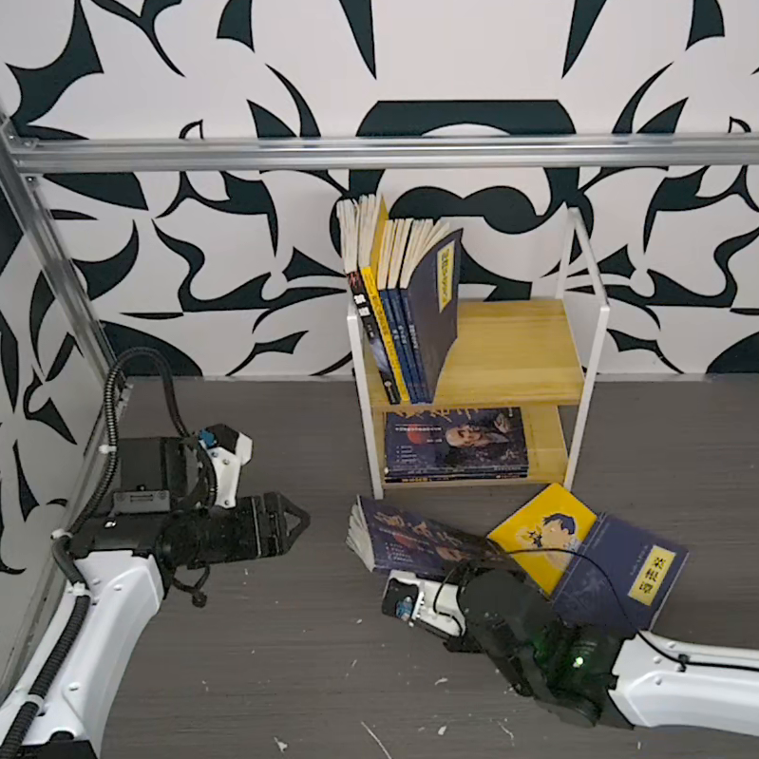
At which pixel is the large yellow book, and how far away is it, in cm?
(373, 270), 78.9 cm
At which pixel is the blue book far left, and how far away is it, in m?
(406, 259), 0.820 m
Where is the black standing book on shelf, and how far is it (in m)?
(353, 247), 0.792 m
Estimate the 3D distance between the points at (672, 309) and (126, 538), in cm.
92.5
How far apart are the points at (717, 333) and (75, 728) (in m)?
1.12
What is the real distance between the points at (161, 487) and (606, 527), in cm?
62.0
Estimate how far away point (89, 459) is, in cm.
120.4
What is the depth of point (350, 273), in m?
0.77
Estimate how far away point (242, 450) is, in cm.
79.2
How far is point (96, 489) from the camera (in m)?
0.66
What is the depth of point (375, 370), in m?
0.88
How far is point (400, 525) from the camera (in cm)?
89.8
